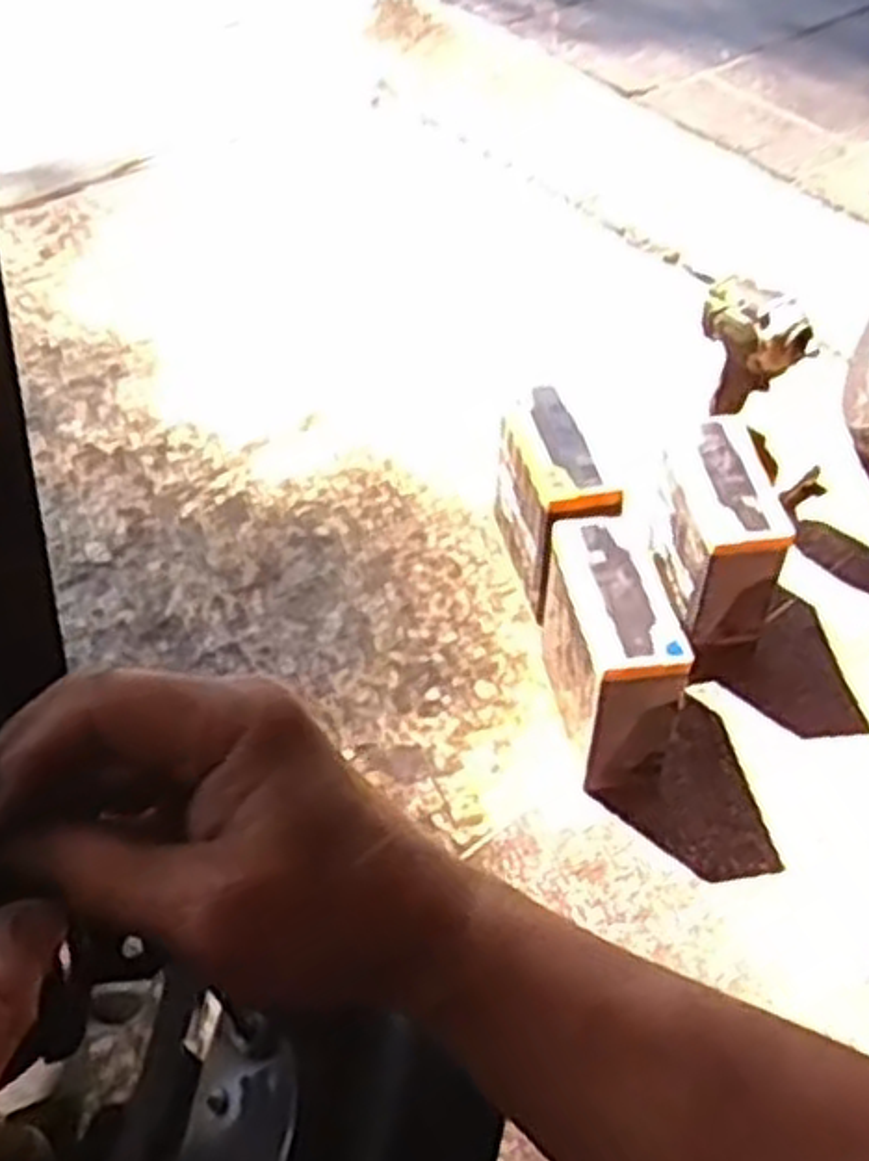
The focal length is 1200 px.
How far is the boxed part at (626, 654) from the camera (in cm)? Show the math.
Edges: (569, 519), (652, 767)
Physical span ≈ 23.6 cm
Apparent span = √((652 - 569)² + (767 - 519)²) = 262 px
Distance = focal length × physical span / apparent span = 1200 × 23.6 / 262 = 108.1 cm
